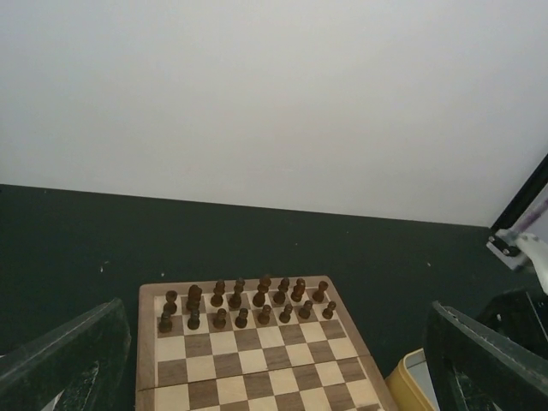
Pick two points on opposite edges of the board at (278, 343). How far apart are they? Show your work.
Real size ~ 28.8 cm
Opposite edges: (138, 343), (364, 343)
Apparent size = 364 - 138 = 226 px
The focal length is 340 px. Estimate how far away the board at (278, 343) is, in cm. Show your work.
Depth = focal length * real size / apparent size = 340 * 28.8 / 226 = 43.3 cm
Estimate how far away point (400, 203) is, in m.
0.809
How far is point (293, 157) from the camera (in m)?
0.681
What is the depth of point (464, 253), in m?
0.744
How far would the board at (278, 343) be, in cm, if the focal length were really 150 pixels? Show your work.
Depth = focal length * real size / apparent size = 150 * 28.8 / 226 = 19.1 cm
